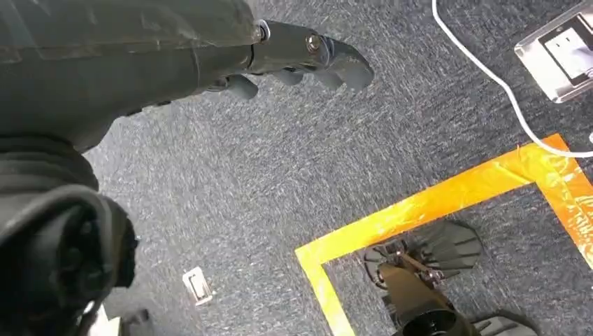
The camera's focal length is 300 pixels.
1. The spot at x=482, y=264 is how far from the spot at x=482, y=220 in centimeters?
8.5
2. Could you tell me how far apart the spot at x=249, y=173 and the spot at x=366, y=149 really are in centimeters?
35.1
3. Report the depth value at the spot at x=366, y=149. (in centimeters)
66.6
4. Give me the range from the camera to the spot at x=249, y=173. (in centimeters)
85.3
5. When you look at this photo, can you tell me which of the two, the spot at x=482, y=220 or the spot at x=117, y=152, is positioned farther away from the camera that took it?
spot at x=117, y=152
